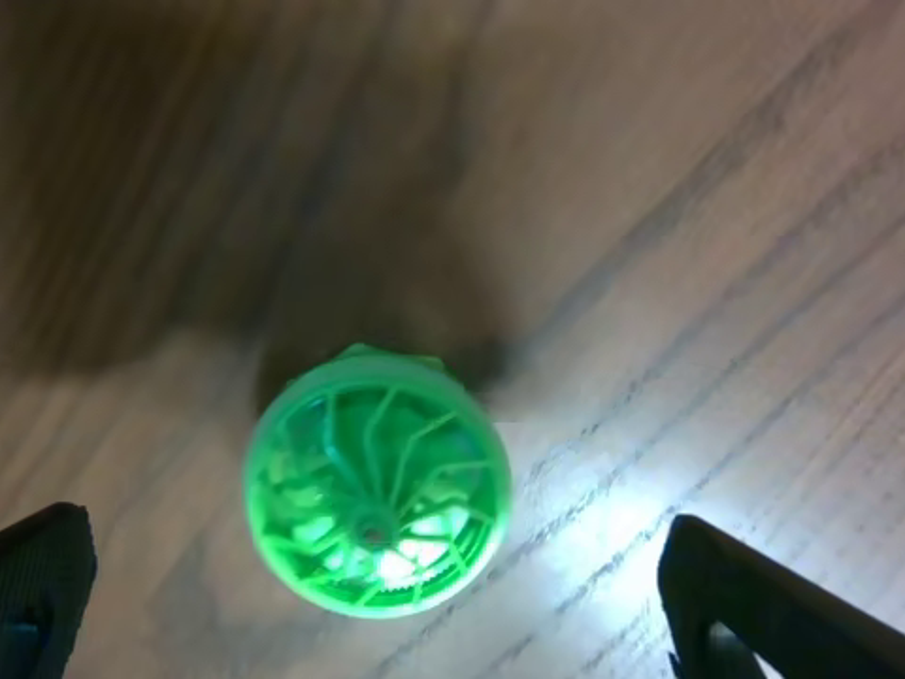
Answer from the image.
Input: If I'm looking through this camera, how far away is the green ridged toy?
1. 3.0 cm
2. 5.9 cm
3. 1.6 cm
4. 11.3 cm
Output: 4. 11.3 cm
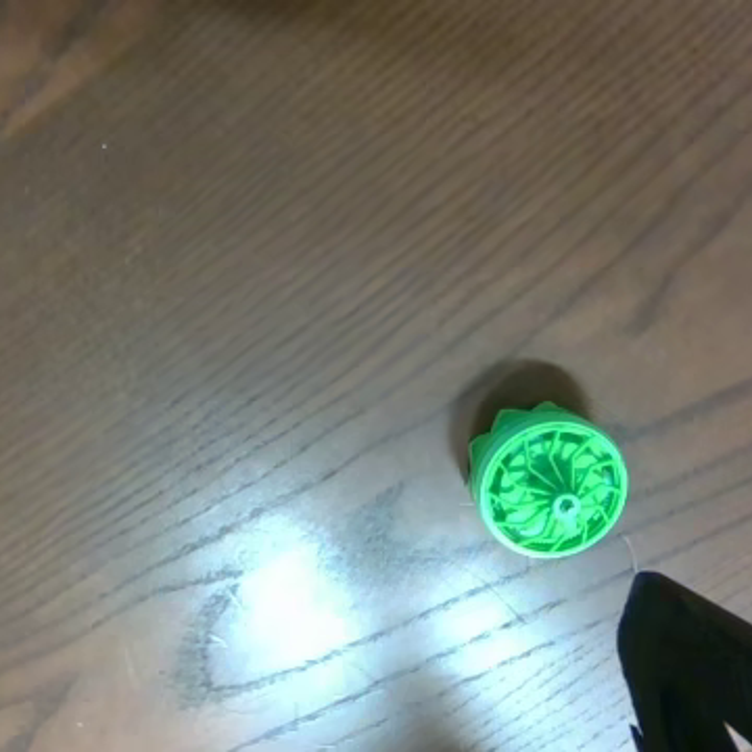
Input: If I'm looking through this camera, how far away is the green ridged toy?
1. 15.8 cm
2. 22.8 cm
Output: 2. 22.8 cm
